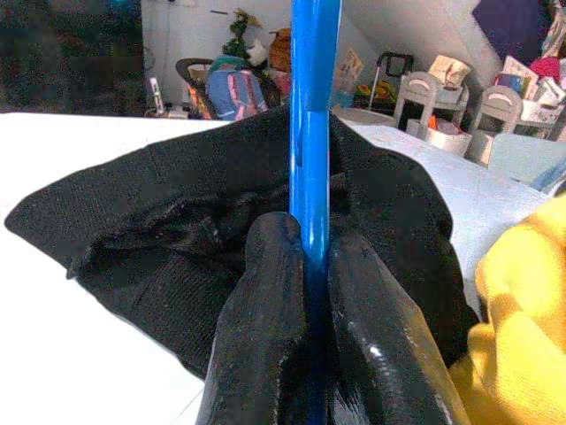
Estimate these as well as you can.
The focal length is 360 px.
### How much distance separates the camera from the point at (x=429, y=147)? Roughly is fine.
74 cm

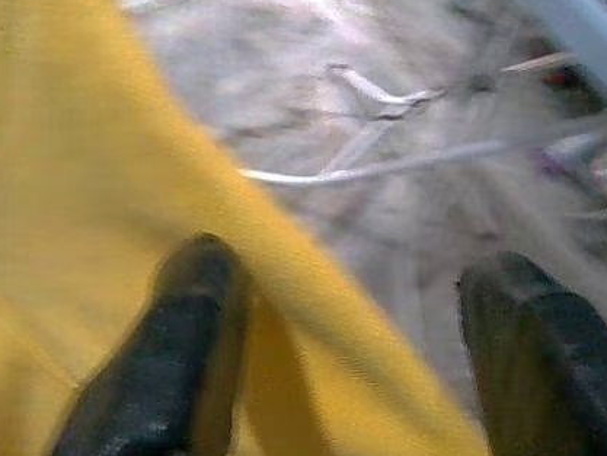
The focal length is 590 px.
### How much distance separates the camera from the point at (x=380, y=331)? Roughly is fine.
10 cm

